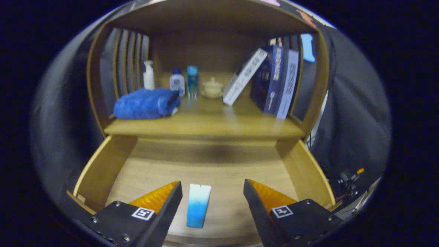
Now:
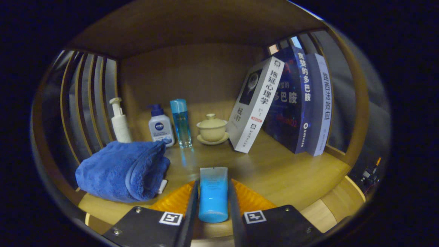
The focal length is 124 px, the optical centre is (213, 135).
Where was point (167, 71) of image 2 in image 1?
[188, 47]
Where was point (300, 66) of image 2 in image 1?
[275, 57]
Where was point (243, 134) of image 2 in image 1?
[229, 92]
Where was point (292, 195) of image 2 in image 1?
[243, 123]
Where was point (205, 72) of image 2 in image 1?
[216, 51]
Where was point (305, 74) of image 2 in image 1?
[277, 62]
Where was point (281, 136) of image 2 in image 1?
[258, 101]
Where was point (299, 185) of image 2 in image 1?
[250, 121]
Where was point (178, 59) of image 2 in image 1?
[198, 40]
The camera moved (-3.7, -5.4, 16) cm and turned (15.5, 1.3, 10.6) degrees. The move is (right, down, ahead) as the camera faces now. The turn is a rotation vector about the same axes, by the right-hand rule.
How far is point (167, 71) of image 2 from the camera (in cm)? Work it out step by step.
In image 1: (188, 47)
Lens distortion: too large to triangulate
Estimated depth ≈ 30.7 cm
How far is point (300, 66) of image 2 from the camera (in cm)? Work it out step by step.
In image 1: (275, 57)
Lens distortion: too large to triangulate
Estimated depth ≈ 15.4 cm
